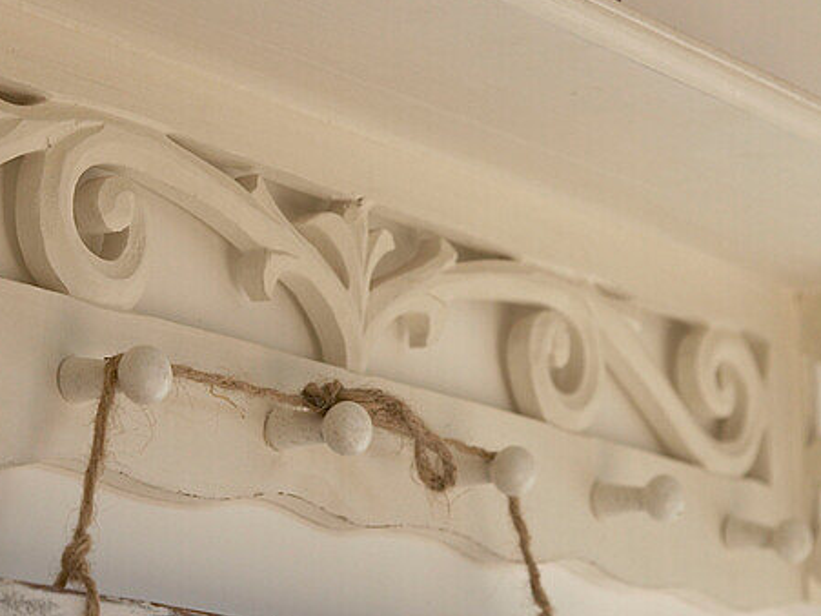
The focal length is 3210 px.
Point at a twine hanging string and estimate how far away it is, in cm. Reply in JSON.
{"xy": [426, 472], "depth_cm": 135.8}
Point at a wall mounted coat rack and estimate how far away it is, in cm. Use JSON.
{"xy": [284, 188], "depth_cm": 137.0}
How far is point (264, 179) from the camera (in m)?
1.344
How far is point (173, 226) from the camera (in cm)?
132.0
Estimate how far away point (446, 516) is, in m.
1.403
